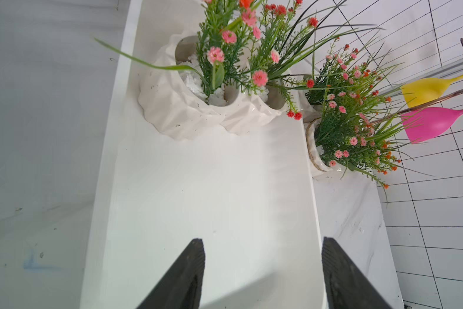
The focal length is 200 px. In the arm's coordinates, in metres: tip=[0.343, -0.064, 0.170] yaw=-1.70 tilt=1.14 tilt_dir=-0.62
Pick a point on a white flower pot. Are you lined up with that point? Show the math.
White flower pot: pixel (319, 168)
Spot straight below the gripper: (147, 242)
Gap right in the image ≈ 0.212 m
Gap up in the image ≈ 0.097 m
Image right, in the arm's axes = (cos(yaw), sin(yaw)) = (cos(-1.70), sin(-1.70)) = (-0.129, -0.992)
Image up, in the arm's axes = (-sin(yaw), cos(yaw)) = (0.992, -0.129)
Move = gap right · image right + gap up · image up = 0.212 · (-0.129, -0.992) + 0.097 · (0.992, -0.129) = (0.069, -0.223) m
Target = tip + move = (0.343, -0.064) + (0.069, -0.223) = (0.412, -0.287) m
Distance to move = √(0.069² + (-0.223)²) = 0.233 m
Lined up (within 0.02 m)? 0.233 ≥ 0.02, so no
